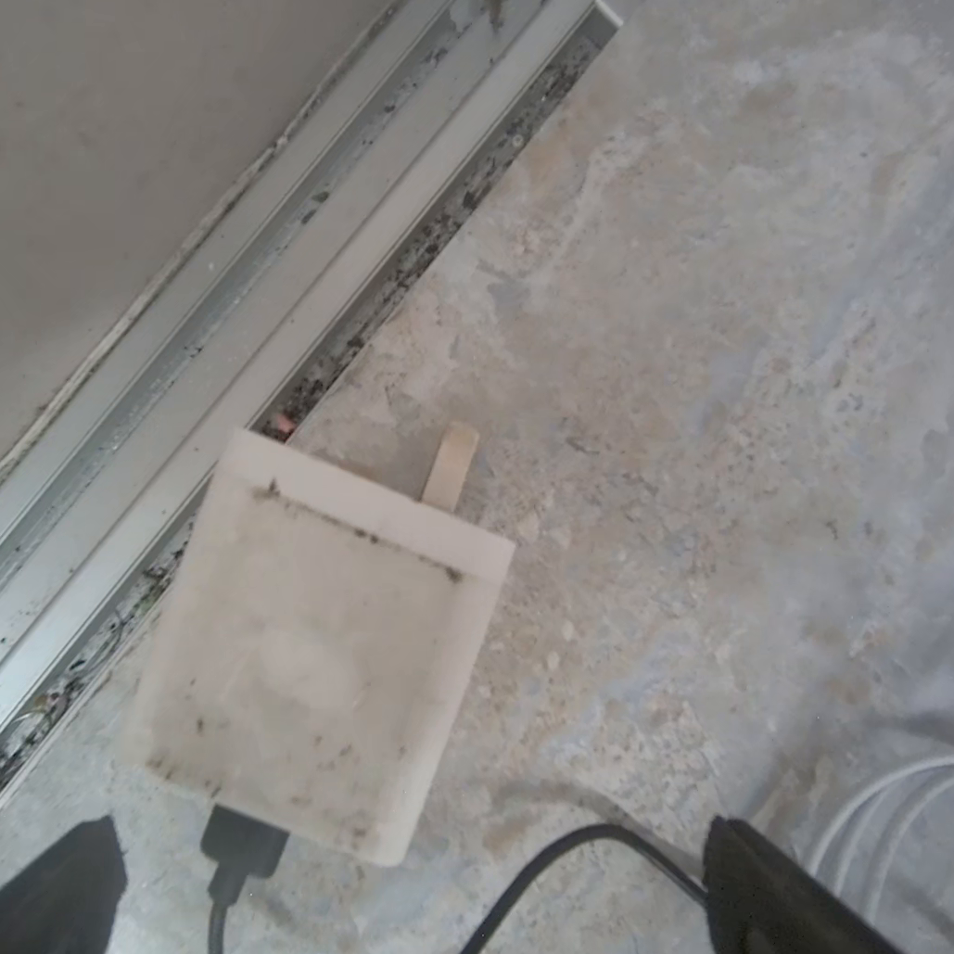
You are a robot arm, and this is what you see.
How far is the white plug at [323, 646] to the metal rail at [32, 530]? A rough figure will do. 4 in
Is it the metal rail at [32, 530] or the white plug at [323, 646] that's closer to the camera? the white plug
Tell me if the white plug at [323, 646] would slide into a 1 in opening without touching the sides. nope
